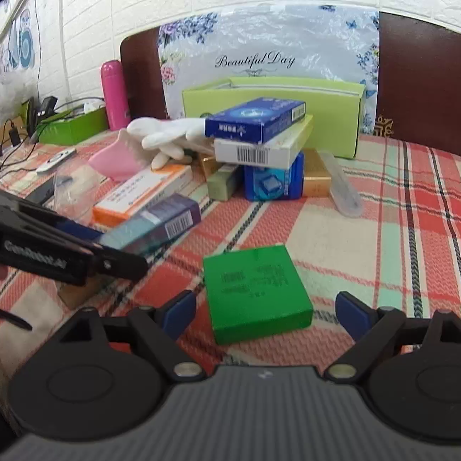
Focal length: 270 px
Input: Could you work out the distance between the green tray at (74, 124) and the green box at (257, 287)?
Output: They're about 66 centimeters apart.
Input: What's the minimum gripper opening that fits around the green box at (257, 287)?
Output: That'd be about 6 centimeters.
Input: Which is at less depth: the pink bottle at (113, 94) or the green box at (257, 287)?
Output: Going with the green box.
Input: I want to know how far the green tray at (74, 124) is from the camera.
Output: 50 centimeters, roughly.
